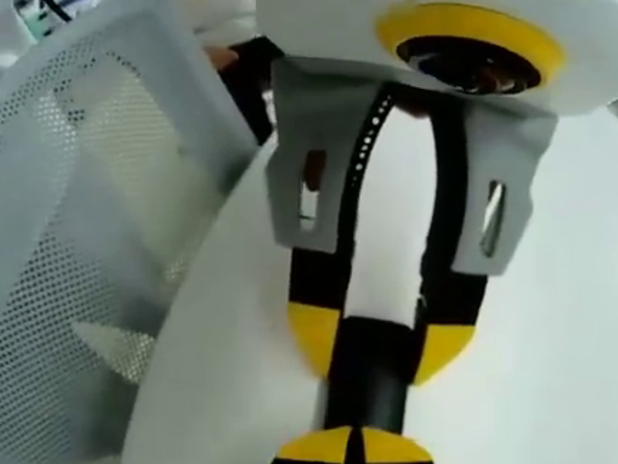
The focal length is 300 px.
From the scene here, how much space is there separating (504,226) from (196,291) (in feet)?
0.520

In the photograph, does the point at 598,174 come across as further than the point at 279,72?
Yes

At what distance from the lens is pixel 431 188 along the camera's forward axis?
20.6cm

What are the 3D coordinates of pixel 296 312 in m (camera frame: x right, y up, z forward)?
(-0.005, -0.031, 0.116)

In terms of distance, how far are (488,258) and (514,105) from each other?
5.4cm

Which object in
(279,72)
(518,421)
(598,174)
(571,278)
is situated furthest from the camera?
(598,174)

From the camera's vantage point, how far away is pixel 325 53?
0.062m

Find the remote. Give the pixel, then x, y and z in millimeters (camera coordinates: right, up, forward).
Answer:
[369,378], at (27, -66, 124)

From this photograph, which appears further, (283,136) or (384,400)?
(384,400)

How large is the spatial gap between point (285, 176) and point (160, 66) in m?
0.154

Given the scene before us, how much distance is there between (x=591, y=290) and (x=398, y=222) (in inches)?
6.68

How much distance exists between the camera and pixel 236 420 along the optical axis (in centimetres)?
12.8

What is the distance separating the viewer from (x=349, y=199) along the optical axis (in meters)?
0.102

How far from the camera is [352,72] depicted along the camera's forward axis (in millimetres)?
75

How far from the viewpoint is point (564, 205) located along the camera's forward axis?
0.201 m

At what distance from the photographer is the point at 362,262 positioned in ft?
0.572

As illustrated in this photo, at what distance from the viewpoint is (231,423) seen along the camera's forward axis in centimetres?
12.8

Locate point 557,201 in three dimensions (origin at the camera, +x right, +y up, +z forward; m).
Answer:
(0.218, 0.038, 0.204)
